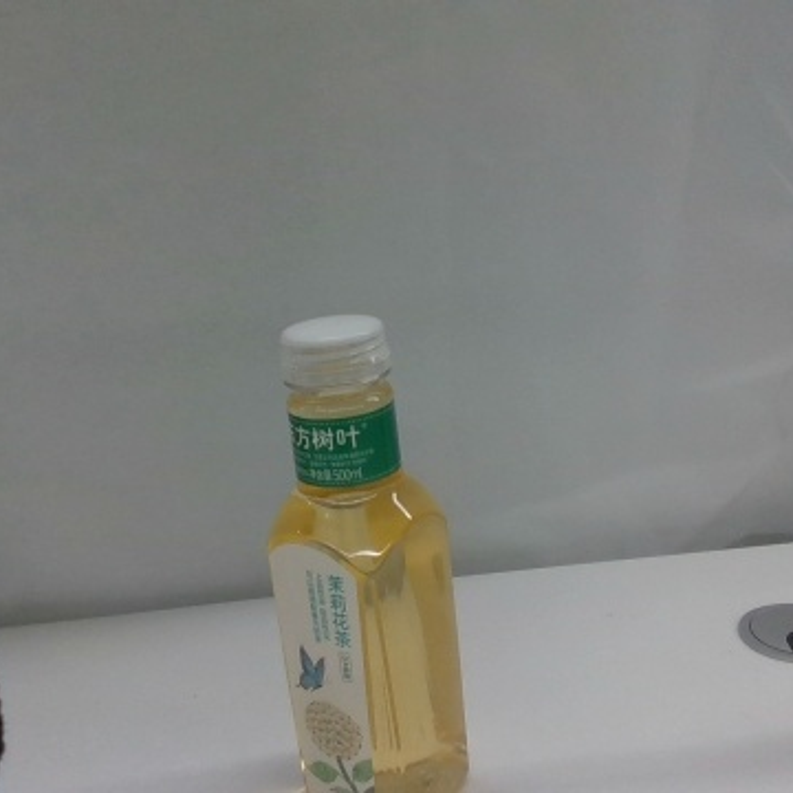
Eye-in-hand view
fingers to the tea bottle near <355, 582> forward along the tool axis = 0.209 m
the tea bottle near <355, 582> lateral displacement relative to the gripper = Left by 0.012 m
